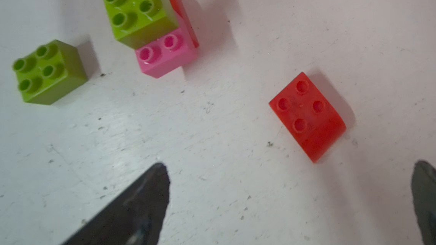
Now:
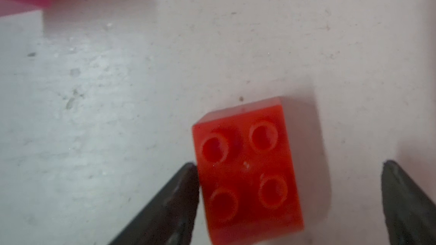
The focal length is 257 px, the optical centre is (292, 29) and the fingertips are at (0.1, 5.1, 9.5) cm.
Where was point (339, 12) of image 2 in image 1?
[330, 19]
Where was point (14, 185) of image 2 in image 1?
[191, 162]
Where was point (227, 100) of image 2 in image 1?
[286, 83]
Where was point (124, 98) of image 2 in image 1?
[234, 98]
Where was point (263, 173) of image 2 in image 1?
[309, 102]
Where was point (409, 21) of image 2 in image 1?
[369, 12]
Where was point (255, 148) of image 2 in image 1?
[301, 92]
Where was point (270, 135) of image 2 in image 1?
[305, 84]
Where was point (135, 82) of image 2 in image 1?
[238, 88]
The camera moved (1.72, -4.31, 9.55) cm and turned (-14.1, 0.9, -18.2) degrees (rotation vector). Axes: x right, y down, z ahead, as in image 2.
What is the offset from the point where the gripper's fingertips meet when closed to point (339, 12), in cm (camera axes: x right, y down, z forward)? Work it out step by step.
In image 1: (330, 19)
Lens distortion: small
Corrected for the turn = (330, 19) rotated by (14.1, -0.9, 18.2) degrees = (339, -33)
Shift in y = -33 - 12 = -45 px
Pixels from centre = -33 - 29 = -62 px
Depth = (focal length * move down - pixels from centre * move ahead) / shift = (257 * (-4.31) - (-62) * 9.55) / (-45) = (-1107.67 - (-592.1)) / (-45) = -515.57 / (-45) = 11.5 cm
Right of the camera = (x - centre x) * depth / focal length = (339 - 292) * 11.5 / 257 = 2.1 cm
Down from the camera = (y - centre y) * depth / focal length = (12 - 29) * 11.5 / 257 = -0.8 cm
Offset = (right, down, depth) - fingertips = (2.1, -0.8, 11.5) - (0.1, 5.1, 9.5) = (2.0, -5.9, 2.0) cm
Would closing now pinch that exact spot? no
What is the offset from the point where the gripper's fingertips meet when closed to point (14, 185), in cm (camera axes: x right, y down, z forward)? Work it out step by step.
In image 1: (191, 162)
Lens distortion: small
Corrected for the turn = (191, 162) rotated by (14.1, -0.9, 18.2) degrees = (169, 56)
Shift in x = 169 - 14 = 155 px
Pixels from centre = 169 - 292 = -123 px
Depth = (focal length * move right - pixels from centre * move ahead) / shift = (257 * 1.72 - (-123) * 9.55) / 155 = (442.04 - (-1174.65)) / 155 = 1616.69 / 155 = 10.4 cm
Right of the camera: about -11.3 cm
Down from the camera: about 5.9 cm
Offset = (right, down, depth) - fingertips = (-11.3, 5.9, 10.4) - (0.1, 5.1, 9.5) = (-11.4, 0.8, 0.9) cm
Would closing now pinch that exact spot? no
